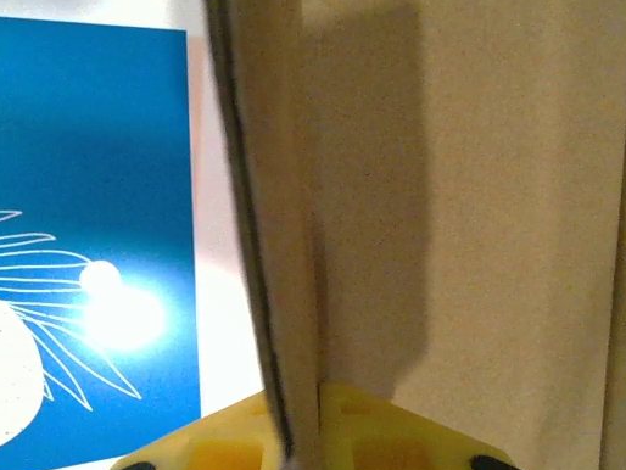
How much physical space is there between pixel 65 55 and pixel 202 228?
0.192 meters

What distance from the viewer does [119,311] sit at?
1.509 feet

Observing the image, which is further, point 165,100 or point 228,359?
point 228,359

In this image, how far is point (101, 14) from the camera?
0.405 meters

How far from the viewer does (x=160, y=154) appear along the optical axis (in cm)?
44.4

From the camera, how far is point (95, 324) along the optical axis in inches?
17.89

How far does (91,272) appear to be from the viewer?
444 millimetres

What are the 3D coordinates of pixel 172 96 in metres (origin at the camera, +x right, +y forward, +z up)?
(-0.130, 0.438, 0.127)

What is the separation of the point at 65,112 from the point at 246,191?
433 mm

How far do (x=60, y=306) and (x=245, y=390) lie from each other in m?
0.207

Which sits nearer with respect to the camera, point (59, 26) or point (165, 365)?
point (59, 26)

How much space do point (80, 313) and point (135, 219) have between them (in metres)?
0.103

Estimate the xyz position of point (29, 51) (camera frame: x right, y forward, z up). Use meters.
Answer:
(-0.237, 0.393, 0.154)

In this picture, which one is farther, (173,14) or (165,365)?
(165,365)

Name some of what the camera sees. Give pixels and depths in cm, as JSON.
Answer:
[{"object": "blue wall panel", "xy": [51, 122], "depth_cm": 40.8}]

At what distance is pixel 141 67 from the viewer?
1.391 feet

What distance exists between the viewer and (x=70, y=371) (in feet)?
1.492

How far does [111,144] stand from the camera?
42.8 cm
